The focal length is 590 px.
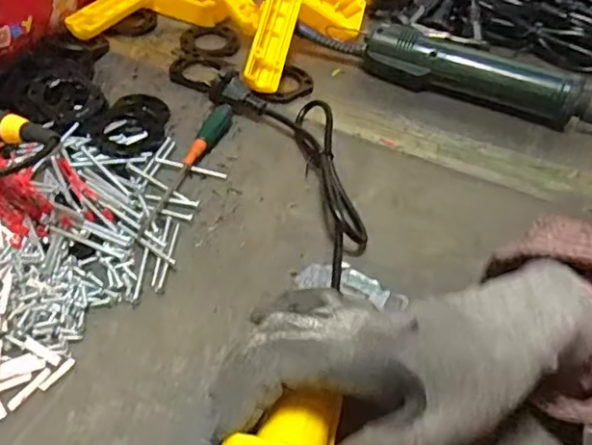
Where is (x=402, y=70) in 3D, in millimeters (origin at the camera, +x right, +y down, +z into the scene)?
(95, -135, 529)

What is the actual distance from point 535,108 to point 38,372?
1.435 feet

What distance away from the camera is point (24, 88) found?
46.1 cm

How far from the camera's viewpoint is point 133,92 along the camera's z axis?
1.656ft

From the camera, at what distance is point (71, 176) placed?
423 millimetres

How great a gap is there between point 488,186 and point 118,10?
15.83 inches

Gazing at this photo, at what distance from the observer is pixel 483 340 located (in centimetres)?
26.7

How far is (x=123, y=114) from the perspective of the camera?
46.7 centimetres

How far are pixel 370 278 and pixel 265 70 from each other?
0.226m

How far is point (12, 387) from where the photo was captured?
12.55 inches

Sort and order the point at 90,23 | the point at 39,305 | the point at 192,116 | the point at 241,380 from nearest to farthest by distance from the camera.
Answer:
the point at 241,380, the point at 39,305, the point at 192,116, the point at 90,23

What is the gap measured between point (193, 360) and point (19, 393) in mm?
97

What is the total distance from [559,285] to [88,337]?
0.844 feet

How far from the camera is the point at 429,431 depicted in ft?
0.841

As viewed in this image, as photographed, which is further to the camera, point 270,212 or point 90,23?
point 90,23

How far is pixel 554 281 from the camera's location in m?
0.288

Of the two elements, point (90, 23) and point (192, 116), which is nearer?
point (192, 116)

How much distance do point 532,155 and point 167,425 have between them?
13.90 inches

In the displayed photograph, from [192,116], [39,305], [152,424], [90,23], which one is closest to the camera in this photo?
[152,424]

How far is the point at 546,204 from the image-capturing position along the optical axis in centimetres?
44.9

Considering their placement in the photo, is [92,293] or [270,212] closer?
[92,293]

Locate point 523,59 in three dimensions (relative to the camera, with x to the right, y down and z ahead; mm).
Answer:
(223, -161, 594)

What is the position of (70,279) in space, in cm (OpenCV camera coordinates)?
(-14.3, 3.6, 36.6)
